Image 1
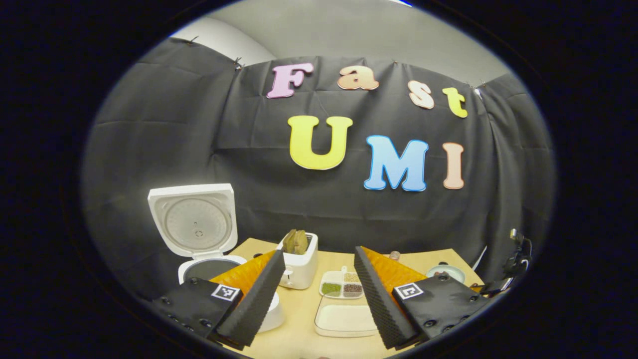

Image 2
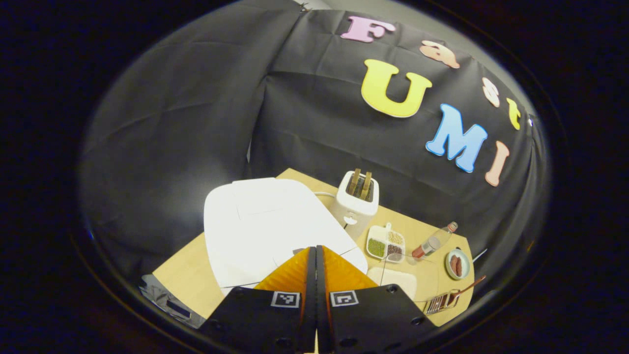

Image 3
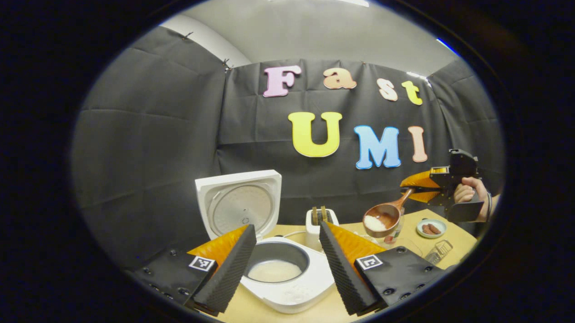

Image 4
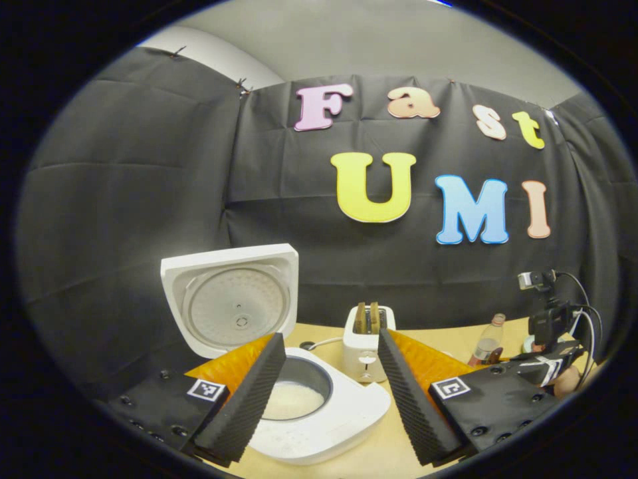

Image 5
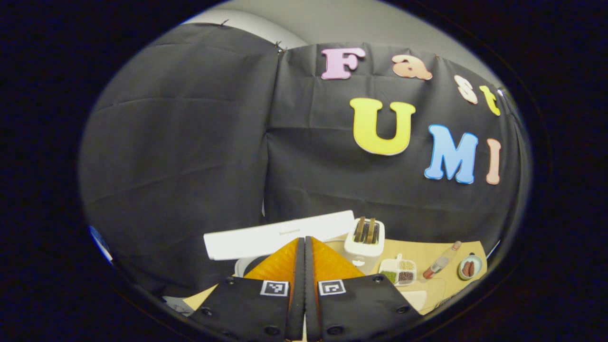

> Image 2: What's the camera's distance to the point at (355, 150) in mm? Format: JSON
{"estimate_mm": 817}
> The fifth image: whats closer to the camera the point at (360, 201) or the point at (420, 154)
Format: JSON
{"estimate": "point at (420, 154)"}
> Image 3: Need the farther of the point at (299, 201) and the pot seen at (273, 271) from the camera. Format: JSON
{"estimate": "point at (299, 201)"}
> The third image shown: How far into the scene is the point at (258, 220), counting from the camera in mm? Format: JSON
{"estimate_mm": 443}
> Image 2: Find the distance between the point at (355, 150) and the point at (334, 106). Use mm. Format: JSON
{"estimate_mm": 289}
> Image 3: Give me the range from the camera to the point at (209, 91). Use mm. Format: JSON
{"estimate_mm": 854}
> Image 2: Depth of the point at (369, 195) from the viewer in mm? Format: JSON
{"estimate_mm": 514}
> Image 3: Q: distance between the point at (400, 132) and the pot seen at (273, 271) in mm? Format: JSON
{"estimate_mm": 1229}
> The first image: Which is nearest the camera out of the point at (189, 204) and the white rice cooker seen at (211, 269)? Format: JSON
{"estimate": "point at (189, 204)"}
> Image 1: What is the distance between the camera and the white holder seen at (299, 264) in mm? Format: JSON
{"estimate_mm": 459}
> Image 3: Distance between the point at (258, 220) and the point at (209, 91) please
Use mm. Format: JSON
{"estimate_mm": 1037}
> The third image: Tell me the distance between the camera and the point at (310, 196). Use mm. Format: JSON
{"estimate_mm": 961}
